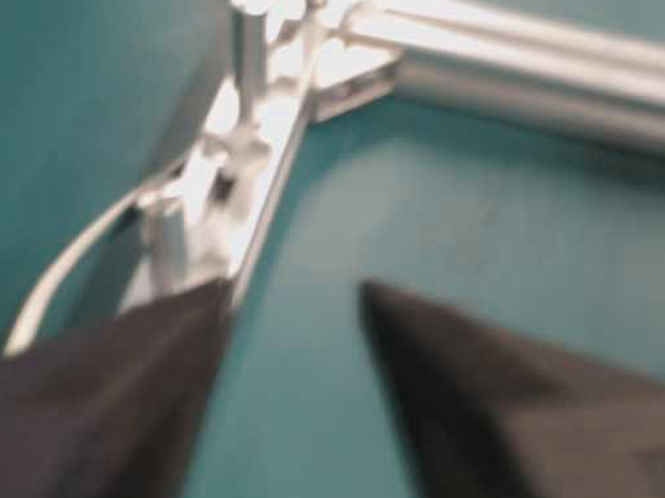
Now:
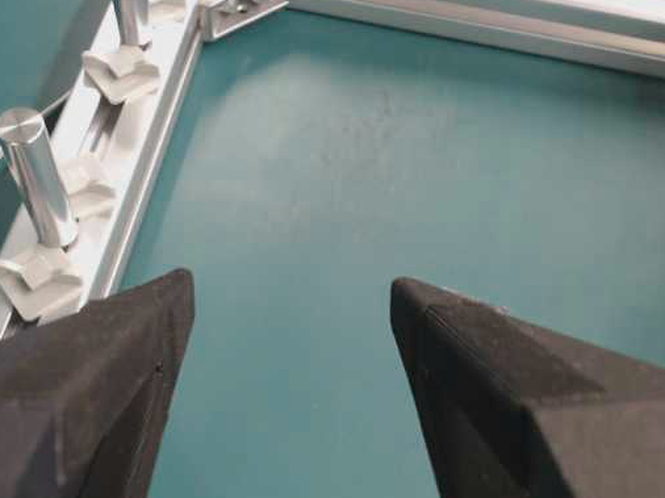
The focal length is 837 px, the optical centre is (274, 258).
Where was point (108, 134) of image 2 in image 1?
[219, 207]
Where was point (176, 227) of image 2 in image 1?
[279, 300]
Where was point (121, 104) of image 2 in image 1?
[234, 179]
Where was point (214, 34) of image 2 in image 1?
[320, 117]
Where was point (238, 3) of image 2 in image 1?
[344, 88]
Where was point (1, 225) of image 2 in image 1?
[114, 287]
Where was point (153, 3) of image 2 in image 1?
[267, 85]
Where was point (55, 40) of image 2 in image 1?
[167, 115]
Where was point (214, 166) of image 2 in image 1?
[317, 242]
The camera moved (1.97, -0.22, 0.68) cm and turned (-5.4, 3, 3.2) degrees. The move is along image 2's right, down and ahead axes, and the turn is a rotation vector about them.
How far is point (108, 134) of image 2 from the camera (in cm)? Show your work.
In image 1: (219, 207)
Lens distortion: small
Corrected for the turn = (219, 207) rotated by (5.4, -3, -3.2) degrees = (169, 131)
Shift in x = 169 − 108 = 61 px
Pixels from centre = 169 − 274 = -105 px
Depth = (focal length × move right − pixels from centre × move ahead) / shift = (837 × 1.97 − (-105) × 0.68) / 61 = (1648.89 − (-71.4)) / 61 = 1720.29 / 61 = 28.2 cm
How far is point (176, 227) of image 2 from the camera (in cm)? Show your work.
In image 1: (279, 300)
Lens distortion: small
Corrected for the turn = (279, 300) rotated by (5.4, -3, -3.2) degrees = (235, 222)
Shift in x = 235 − 176 = 59 px
Pixels from centre = 235 − 274 = -39 px
Depth = (focal length × move right − pixels from centre × move ahead) / shift = (837 × 1.97 − (-39) × 0.68) / 59 = (1648.89 − (-26.52)) / 59 = 1675.41 / 59 = 28.4 cm
